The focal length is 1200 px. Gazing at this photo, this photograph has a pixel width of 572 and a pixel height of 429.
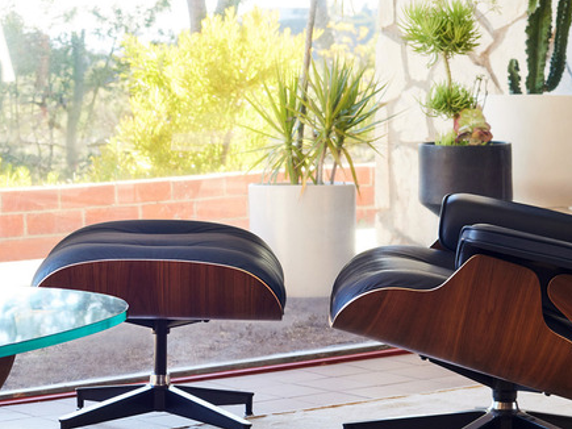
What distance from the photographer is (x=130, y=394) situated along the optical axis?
120 inches

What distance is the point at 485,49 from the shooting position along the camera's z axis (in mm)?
4340

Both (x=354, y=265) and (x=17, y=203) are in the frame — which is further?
(x=17, y=203)

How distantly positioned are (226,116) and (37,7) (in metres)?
0.64

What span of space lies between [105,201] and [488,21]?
164 centimetres

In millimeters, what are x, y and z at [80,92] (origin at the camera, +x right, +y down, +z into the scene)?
(-589, -349, 3464)

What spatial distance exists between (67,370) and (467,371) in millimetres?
1368

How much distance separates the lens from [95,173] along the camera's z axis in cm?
349

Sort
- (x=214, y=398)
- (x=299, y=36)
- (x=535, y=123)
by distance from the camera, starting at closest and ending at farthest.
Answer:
(x=214, y=398) < (x=299, y=36) < (x=535, y=123)

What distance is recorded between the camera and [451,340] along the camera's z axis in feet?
7.92

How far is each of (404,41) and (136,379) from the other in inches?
55.6

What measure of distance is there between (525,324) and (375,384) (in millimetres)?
1311

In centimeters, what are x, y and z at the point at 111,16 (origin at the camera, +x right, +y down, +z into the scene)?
(-51, -57, 349)

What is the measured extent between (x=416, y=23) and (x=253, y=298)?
5.14 feet

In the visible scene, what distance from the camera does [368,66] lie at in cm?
388

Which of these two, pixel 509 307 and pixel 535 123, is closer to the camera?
pixel 509 307

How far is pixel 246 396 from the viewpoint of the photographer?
10.5ft

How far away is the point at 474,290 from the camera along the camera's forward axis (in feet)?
7.79

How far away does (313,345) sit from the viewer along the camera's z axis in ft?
13.0

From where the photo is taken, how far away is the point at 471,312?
239 cm

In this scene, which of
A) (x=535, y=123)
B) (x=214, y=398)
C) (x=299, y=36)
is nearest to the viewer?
(x=214, y=398)

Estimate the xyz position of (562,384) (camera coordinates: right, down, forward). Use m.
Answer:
(0.56, 0.34, 2.41)
